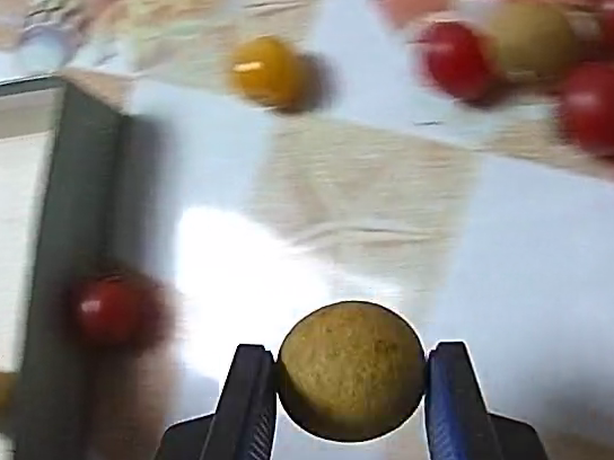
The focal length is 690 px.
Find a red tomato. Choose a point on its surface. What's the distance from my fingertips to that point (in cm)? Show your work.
Where the fingertips would meet: at (352, 382), depth ≈ 12.9 cm
Red tomato: at (598, 107), depth ≈ 15.7 cm
Ahead = object depth − fingertip depth = 15.7 − 12.9 = 2.8 cm
Right of the fingertips ≈ 5.9 cm
Down from the fingertips ≈ -5.7 cm
Straight-line distance = √(ahead² + right² + down²) = √(2.8² + 5.9² + (-5.7)²) = 8.7 cm
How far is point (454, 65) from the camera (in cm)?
17.8
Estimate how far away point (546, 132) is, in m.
0.18
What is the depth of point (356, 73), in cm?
20.8
